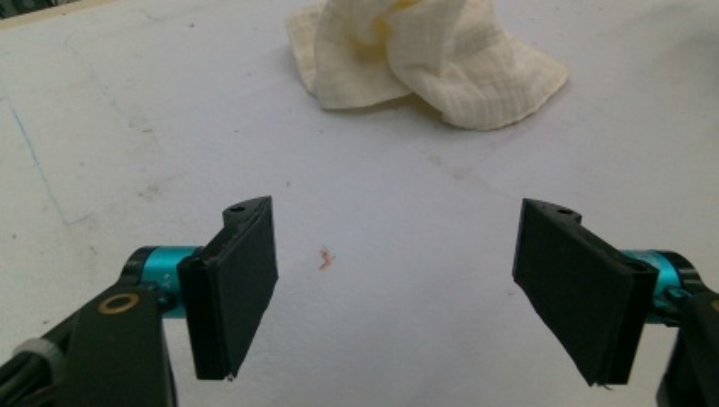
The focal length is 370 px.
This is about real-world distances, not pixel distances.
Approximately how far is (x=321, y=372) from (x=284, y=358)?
16 millimetres

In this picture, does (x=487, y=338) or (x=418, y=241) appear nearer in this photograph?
(x=487, y=338)

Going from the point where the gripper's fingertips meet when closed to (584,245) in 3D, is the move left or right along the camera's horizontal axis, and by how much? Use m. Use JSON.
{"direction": "right", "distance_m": 0.037}

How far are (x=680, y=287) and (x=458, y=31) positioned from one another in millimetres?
197

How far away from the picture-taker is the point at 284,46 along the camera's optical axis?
1.010 ft

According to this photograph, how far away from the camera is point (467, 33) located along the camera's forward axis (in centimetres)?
22.8

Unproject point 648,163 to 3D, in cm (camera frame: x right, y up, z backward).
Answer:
(17.9, 2.5, -22.7)

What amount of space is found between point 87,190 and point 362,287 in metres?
0.164

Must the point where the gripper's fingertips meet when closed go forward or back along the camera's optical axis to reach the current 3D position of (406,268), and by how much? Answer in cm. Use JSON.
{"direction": "forward", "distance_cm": 6.4}

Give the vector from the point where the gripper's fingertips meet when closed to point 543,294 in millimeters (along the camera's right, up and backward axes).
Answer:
(35, -15, 24)

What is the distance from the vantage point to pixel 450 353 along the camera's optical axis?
153mm

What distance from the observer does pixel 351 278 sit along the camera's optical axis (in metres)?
0.173

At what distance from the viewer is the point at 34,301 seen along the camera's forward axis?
0.535 ft

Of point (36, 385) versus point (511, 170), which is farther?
point (511, 170)

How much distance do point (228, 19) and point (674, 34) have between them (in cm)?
40.7

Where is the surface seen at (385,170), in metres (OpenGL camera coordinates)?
(0.015, 0.020, -0.218)

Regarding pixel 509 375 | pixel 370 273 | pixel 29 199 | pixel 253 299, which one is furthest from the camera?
pixel 29 199

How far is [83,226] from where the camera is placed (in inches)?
7.45

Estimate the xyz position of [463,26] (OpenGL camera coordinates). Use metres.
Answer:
(0.064, 0.109, -0.225)

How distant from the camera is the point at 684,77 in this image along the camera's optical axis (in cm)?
28.8

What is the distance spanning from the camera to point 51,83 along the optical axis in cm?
26.8

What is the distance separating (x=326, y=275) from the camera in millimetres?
174

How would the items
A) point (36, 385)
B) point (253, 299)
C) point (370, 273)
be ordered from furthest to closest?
point (370, 273), point (253, 299), point (36, 385)

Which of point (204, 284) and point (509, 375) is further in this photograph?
point (509, 375)

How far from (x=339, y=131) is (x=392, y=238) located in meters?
0.088

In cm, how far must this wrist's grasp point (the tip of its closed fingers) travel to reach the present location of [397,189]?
9.8

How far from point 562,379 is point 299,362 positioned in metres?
0.106
